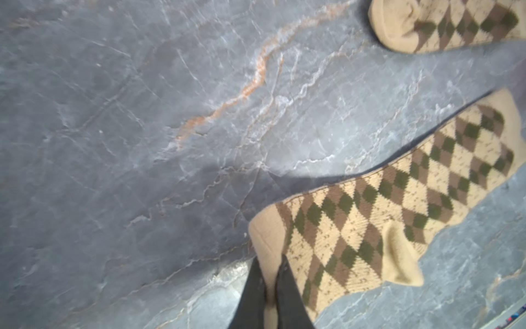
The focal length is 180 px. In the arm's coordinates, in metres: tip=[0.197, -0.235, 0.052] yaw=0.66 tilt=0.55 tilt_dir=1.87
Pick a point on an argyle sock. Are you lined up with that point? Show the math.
Argyle sock: at (413, 25)
Spot straight below the gripper: (253, 239)
Error right in the picture ≈ 0.131 m
Error up in the picture ≈ 0.158 m
Picture right, in the arm's axes = (cos(yaw), sin(yaw)) = (cos(0.66), sin(0.66)) = (0.790, 0.613)
Picture up, in the arm's axes = (-sin(yaw), cos(yaw)) = (-0.613, 0.790)
Move = error right · picture right + error up · picture up = 0.131 · (0.790, 0.613) + 0.158 · (-0.613, 0.790) = (0.007, 0.205) m
New position = tip + move = (0.197, -0.235) + (0.007, 0.205) = (0.204, -0.030) m
Distance to move = √(0.007² + 0.205²) = 0.205 m
Lined up (within 0.02 m)? 0.205 ≥ 0.02, so no
